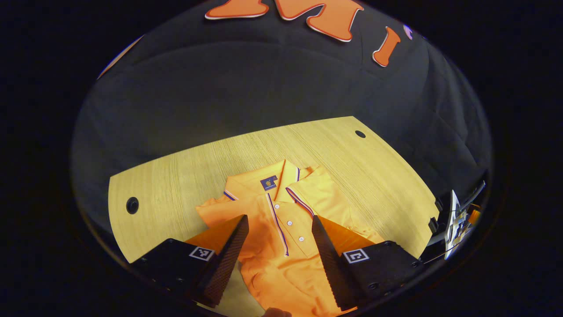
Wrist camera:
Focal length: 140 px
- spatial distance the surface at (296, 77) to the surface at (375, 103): 60.2 cm
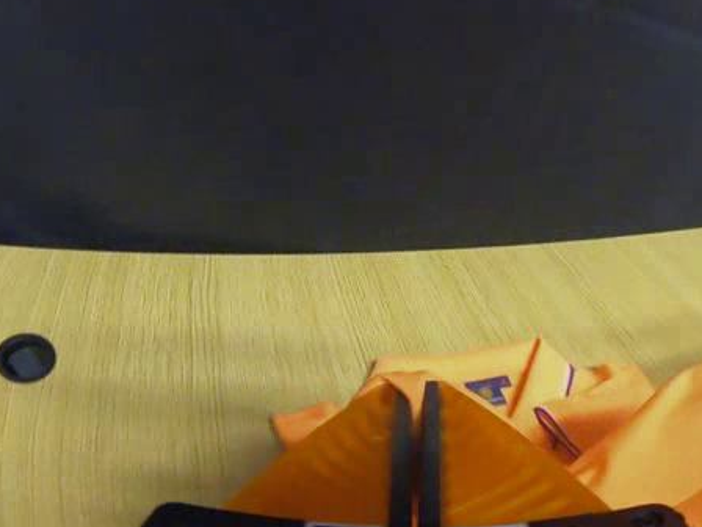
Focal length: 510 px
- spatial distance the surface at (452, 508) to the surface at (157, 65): 36.6 cm
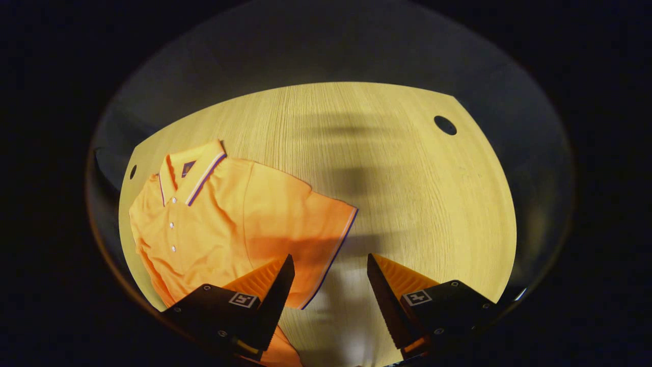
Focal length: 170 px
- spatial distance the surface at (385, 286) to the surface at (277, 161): 19.7 cm
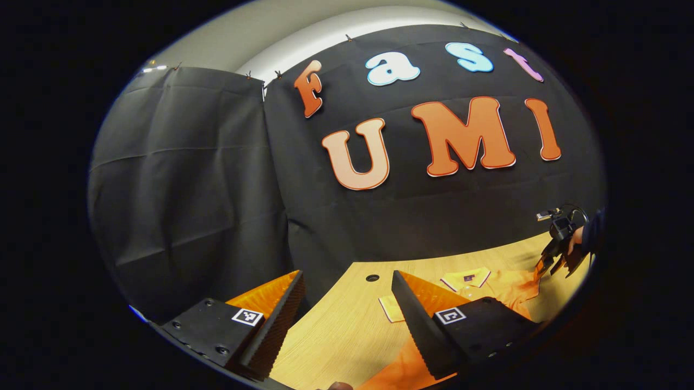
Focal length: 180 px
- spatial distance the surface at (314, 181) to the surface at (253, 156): 43.2 cm
